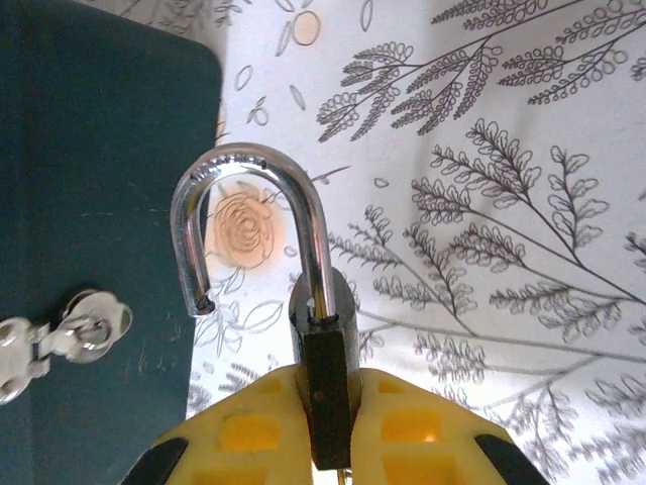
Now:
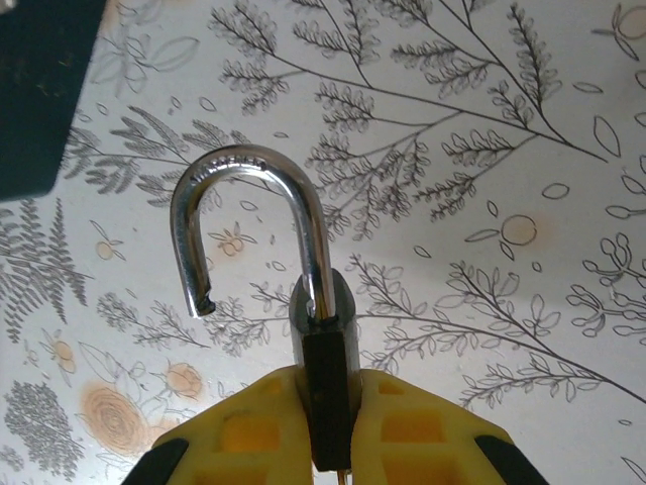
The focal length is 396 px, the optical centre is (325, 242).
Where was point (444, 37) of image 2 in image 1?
[550, 277]
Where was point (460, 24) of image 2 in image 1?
[566, 262]
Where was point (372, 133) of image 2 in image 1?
[492, 383]
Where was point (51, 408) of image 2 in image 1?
out of view
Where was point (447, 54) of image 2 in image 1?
[559, 294]
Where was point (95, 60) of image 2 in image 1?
[195, 325]
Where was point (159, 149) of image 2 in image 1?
hidden
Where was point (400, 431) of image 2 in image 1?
on the gripper
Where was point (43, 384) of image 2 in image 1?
out of view
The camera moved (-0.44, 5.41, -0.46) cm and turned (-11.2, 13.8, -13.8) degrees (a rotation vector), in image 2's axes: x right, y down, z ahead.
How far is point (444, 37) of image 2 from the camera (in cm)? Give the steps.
Same point in image 1: (550, 277)
Lens distortion: small
Corrected for the turn = (550, 277) rotated by (11.2, -13.8, 13.8) degrees = (432, 237)
Shift in y = 237 - 37 = 200 px
Pixels from centre = 237 - 242 = -5 px
Depth = (focal length * move down - pixels from centre * move ahead) / shift = (396 * 5.41 - (-5) * (-0.46)) / 200 = (2142.36 - 2.3) / 200 = 2140.06 / 200 = 10.7 cm
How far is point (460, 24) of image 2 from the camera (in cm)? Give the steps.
Same point in image 1: (566, 262)
Lens distortion: small
Corrected for the turn = (566, 262) rotated by (11.2, -13.8, 13.8) degrees = (449, 227)
Shift in y = 227 - 24 = 203 px
Pixels from centre = 227 - 242 = -15 px
Depth = (focal length * move down - pixels from centre * move ahead) / shift = (396 * 5.41 - (-15) * (-0.46)) / 203 = (2142.36 - 6.9) / 203 = 2135.46 / 203 = 10.5 cm
